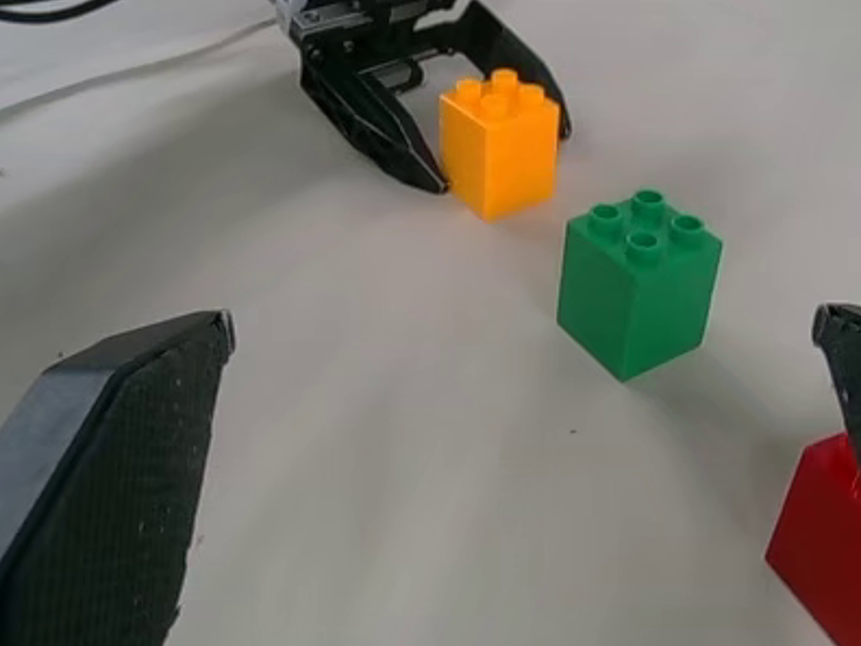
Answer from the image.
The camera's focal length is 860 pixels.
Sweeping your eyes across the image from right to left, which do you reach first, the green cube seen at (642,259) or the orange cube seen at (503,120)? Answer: The green cube.
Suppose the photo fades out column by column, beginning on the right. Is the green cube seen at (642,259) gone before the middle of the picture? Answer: Yes.
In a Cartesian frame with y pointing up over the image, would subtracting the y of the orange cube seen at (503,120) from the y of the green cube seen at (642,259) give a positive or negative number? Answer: Negative.
